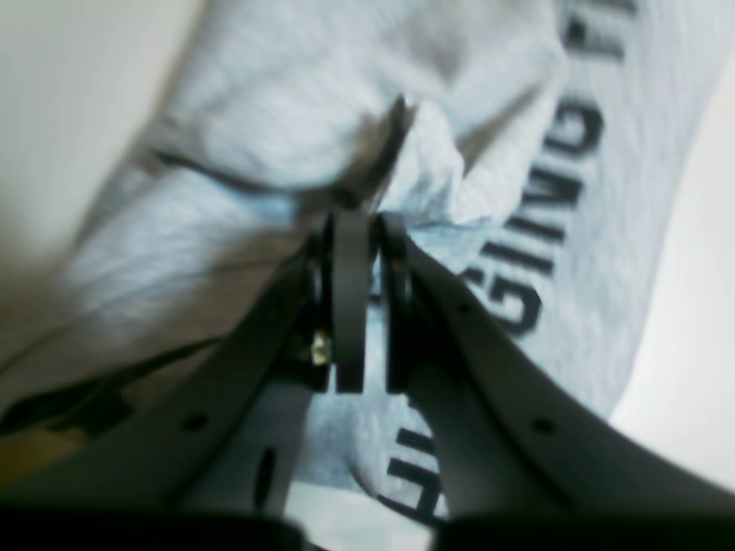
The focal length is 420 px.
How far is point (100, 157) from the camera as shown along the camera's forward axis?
17.3cm

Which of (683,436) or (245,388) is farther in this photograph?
(683,436)

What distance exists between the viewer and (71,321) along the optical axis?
0.134 metres

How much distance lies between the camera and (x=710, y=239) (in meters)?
0.187

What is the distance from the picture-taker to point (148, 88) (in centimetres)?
17.7

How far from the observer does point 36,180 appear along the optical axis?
172 millimetres

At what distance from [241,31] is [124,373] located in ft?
0.444

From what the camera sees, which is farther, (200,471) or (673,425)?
(673,425)

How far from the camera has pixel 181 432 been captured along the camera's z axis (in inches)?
2.23

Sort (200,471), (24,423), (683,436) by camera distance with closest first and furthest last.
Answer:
(200,471) → (24,423) → (683,436)

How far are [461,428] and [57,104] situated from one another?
203 millimetres

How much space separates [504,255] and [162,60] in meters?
0.164

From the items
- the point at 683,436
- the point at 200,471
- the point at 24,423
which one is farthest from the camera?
the point at 683,436

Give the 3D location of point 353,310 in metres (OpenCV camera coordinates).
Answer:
(-0.003, 0.008, 0.092)

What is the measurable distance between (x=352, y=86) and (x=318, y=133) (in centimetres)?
2.4

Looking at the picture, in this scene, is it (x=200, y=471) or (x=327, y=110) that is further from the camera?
(x=327, y=110)

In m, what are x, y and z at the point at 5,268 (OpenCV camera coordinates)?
(-0.146, -0.003, 0.169)

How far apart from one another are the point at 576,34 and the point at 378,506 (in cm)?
21.5

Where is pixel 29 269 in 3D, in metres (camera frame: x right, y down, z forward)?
(-0.137, -0.002, 0.169)

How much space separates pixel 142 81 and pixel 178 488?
0.183m

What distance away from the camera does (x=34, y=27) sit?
17.6 cm

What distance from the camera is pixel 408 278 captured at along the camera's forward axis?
93 millimetres

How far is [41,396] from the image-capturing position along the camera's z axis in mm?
132
